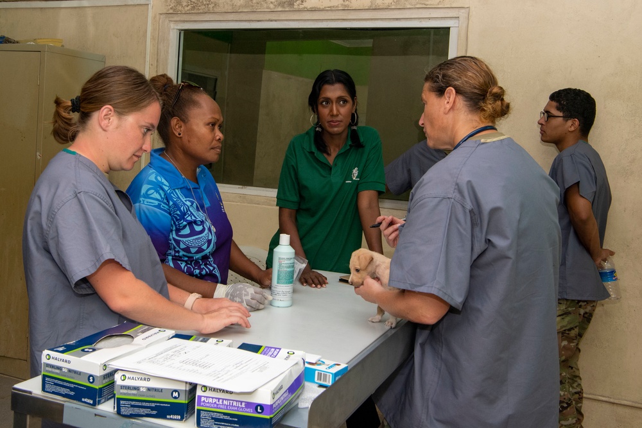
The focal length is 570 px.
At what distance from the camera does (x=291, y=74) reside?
4.17 m

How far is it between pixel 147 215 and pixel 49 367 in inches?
30.7

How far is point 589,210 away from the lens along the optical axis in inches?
120

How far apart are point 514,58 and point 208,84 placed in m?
2.26

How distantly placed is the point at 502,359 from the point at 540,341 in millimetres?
134

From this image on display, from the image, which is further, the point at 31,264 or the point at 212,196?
the point at 212,196

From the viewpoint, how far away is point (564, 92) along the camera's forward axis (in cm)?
323

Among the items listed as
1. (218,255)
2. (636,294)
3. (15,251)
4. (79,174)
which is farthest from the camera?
(15,251)

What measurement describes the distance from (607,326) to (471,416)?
2.26m

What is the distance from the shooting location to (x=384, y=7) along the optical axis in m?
3.75

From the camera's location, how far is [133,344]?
4.23 ft

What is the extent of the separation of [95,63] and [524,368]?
3818 mm

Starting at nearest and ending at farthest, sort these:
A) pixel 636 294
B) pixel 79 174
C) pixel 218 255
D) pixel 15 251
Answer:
pixel 79 174 → pixel 218 255 → pixel 636 294 → pixel 15 251

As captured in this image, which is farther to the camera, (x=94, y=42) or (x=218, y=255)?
(x=94, y=42)

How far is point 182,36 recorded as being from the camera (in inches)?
173

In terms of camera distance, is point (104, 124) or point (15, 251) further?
point (15, 251)

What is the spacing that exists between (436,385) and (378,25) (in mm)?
2765

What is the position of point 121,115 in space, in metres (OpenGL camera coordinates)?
(-0.57, 0.28, -1.62)

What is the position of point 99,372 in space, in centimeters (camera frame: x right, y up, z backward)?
(-45, -32, -114)

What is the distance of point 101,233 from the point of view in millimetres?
1442

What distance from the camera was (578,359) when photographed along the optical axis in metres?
3.49

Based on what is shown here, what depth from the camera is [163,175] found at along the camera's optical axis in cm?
203

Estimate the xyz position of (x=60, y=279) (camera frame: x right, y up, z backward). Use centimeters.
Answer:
(-69, -17, -150)
